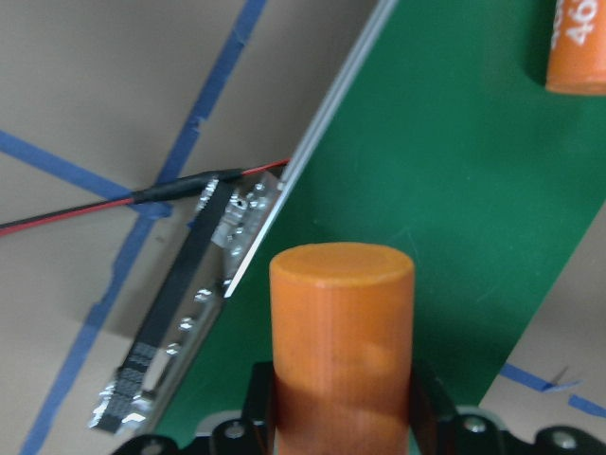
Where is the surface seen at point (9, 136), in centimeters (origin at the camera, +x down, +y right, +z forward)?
(-4.7, -15.1, 22.3)

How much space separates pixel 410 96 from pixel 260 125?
0.305ft

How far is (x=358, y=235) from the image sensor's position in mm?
197

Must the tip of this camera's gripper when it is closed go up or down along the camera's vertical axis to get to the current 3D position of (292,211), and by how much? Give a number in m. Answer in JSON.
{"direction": "up", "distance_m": 0.065}

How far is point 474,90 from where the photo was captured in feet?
0.65

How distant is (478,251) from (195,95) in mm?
169

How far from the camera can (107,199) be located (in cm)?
24.0

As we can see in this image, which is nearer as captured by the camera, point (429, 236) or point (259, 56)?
point (429, 236)

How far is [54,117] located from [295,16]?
0.14m

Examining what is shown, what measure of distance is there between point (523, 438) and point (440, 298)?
22.0 centimetres

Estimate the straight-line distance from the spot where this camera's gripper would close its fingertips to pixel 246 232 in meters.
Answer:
0.08

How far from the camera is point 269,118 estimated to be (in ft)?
0.82

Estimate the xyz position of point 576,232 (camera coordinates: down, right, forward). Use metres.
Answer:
(0.002, 0.138, 0.224)

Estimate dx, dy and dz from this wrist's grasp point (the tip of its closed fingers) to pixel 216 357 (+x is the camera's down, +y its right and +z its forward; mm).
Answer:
(0, -52, 34)

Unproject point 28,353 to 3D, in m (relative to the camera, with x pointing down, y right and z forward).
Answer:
(0.070, -0.157, 0.248)

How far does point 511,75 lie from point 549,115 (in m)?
0.03

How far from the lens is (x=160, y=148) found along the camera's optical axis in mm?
241

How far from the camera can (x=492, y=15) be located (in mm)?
192

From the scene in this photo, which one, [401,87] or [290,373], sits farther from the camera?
[401,87]

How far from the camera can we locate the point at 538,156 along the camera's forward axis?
211 mm

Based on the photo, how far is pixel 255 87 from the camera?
9.66 inches

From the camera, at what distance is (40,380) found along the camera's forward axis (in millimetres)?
253

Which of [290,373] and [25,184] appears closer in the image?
[290,373]

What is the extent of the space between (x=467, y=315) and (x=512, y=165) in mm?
76

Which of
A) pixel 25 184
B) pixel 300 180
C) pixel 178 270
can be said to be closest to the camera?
pixel 300 180

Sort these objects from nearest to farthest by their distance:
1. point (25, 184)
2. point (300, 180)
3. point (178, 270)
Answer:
point (300, 180) < point (178, 270) < point (25, 184)

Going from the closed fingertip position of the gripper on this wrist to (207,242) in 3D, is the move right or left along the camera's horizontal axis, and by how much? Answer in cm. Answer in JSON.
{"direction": "left", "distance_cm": 5.9}
